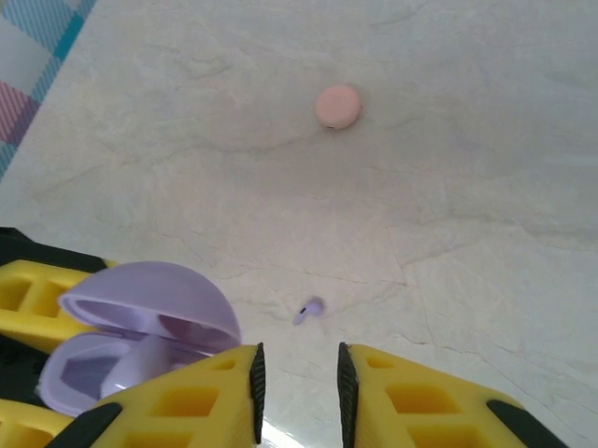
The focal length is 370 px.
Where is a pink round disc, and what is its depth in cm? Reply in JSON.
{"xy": [339, 103], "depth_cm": 39.7}
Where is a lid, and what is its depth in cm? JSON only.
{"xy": [146, 298], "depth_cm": 8.7}
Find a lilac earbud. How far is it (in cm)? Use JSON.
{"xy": [314, 307], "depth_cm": 36.5}
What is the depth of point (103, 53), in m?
0.575
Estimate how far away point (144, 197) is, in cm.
47.4
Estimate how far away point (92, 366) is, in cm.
9.6
